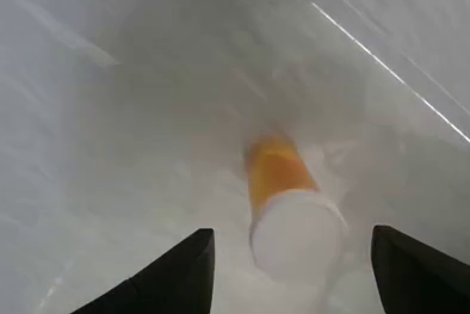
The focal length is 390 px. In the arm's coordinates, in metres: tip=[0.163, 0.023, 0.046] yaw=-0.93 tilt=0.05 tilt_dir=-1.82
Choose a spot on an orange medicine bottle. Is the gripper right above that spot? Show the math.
Orange medicine bottle: pixel (285, 202)
Going straight down, the gripper lands at: (301, 249)
Offset right in the image ≈ -0.006 m
Offset up in the image ≈ 0.021 m
Image right, in the arm's axes = (cos(yaw), sin(yaw)) = (cos(-0.93), sin(-0.93)) = (0.598, -0.802)
Image up, in the arm's axes = (-sin(yaw), cos(yaw)) = (0.802, 0.598)
Move = offset right × image right + offset up × image up = -0.006 × (0.598, -0.802) + 0.021 × (0.802, 0.598) = (0.013, 0.017) m
Goal = tip + move = (0.163, 0.023) + (0.013, 0.017) = (0.176, 0.040) m
Distance to move = √(0.013² + 0.017²) = 0.021 m
Lined up (within 0.02 m)? 0.021 ≥ 0.02, so no
